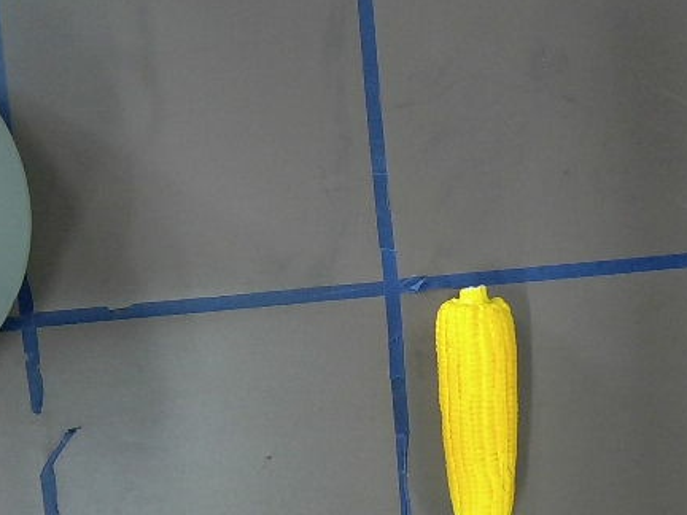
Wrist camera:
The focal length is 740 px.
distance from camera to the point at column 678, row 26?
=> Roughly 482 millimeters.
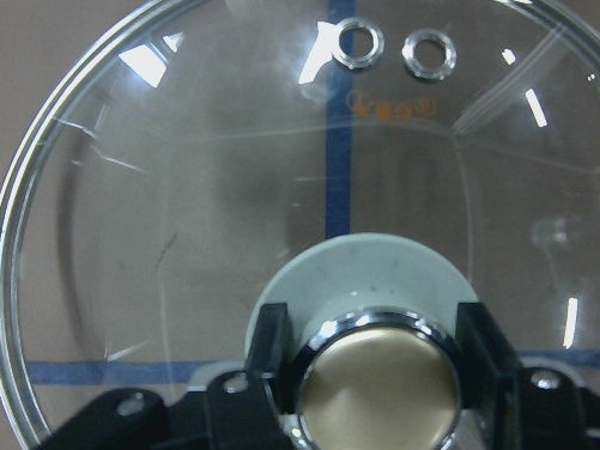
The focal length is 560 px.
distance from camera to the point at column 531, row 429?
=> Roughly 92 millimeters.
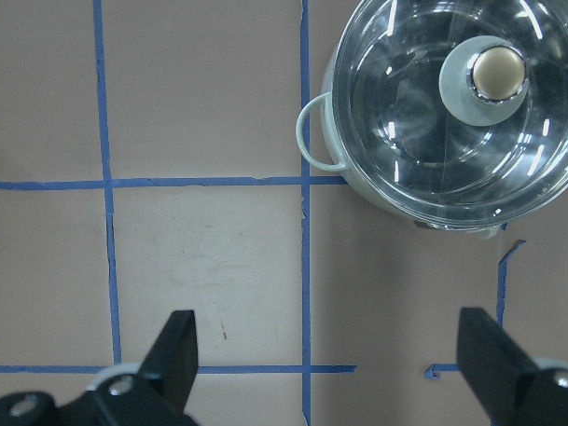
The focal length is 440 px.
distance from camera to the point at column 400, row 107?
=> Roughly 443 millimeters.
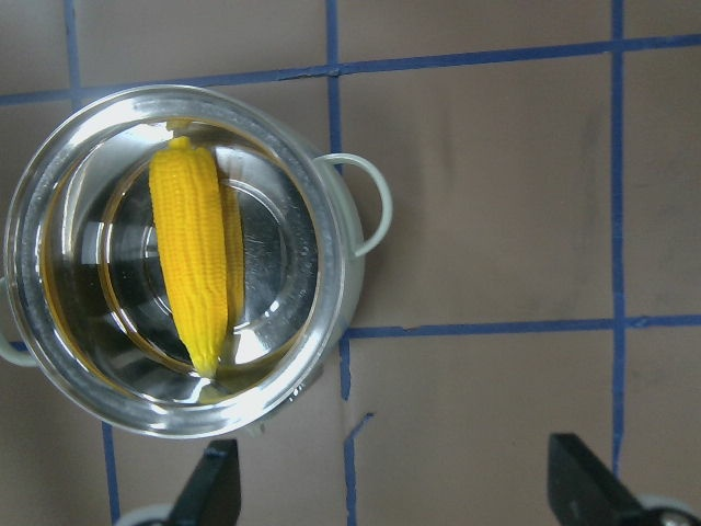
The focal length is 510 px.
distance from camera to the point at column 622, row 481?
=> Roughly 454 millimeters.
